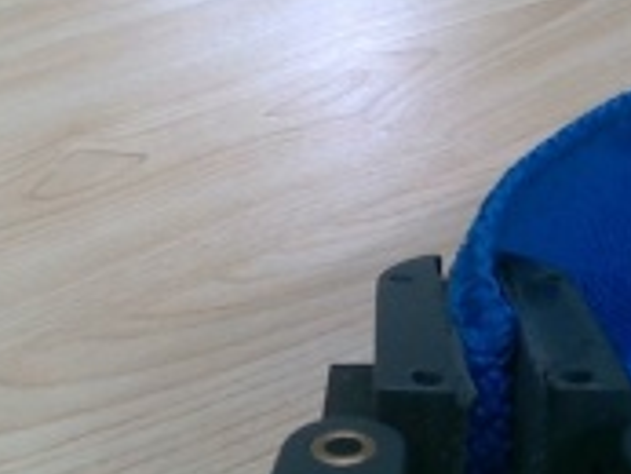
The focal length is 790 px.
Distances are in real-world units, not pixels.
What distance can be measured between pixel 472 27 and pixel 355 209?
9.6cm

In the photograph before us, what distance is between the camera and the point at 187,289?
0.191 meters

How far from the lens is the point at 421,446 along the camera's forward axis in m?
0.077

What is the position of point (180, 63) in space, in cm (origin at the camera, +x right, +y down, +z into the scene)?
(-4.1, -5.3, 25.2)

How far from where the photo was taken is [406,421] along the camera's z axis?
0.078 m

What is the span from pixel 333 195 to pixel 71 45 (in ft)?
0.344

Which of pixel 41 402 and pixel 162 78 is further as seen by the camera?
pixel 162 78

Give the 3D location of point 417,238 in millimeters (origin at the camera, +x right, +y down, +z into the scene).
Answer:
(26, 1, 200)

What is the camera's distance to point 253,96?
0.241 m

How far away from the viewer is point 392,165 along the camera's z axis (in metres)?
0.220

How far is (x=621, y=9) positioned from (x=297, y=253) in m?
0.161

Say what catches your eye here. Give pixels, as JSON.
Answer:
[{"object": "hem", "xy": [490, 370]}]

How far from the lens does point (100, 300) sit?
189mm

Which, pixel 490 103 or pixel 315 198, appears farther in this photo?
pixel 490 103

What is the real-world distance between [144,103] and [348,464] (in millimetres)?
186

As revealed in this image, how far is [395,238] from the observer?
7.90 inches

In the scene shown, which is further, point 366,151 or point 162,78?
point 162,78

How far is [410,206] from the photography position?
8.22 inches
